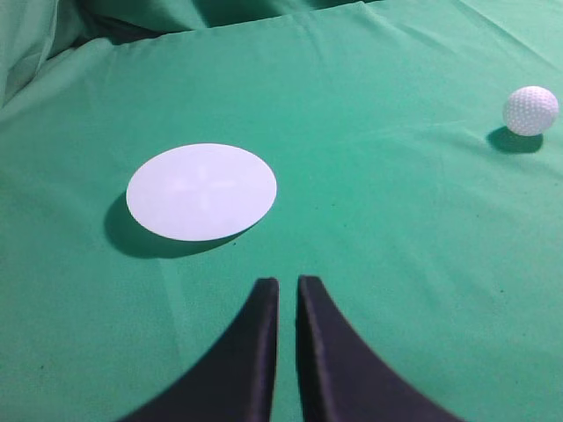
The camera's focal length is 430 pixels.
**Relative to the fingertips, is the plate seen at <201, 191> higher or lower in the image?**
higher

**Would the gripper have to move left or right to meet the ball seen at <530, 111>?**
right

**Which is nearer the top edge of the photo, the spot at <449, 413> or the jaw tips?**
the jaw tips

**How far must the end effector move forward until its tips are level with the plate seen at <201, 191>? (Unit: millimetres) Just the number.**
225

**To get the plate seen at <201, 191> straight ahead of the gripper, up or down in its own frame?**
down

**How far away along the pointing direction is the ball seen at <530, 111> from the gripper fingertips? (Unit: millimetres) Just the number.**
244

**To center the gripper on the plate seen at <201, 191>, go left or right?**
left

